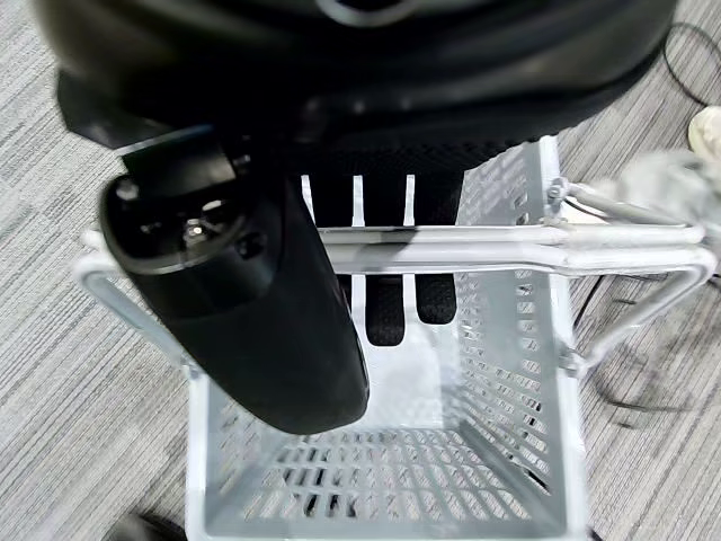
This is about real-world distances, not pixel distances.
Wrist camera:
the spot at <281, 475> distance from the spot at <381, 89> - 32 cm
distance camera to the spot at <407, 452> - 34 cm
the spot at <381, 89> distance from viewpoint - 4 cm
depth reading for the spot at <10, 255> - 63 cm
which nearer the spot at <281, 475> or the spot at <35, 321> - The spot at <281, 475>
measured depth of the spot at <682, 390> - 65 cm
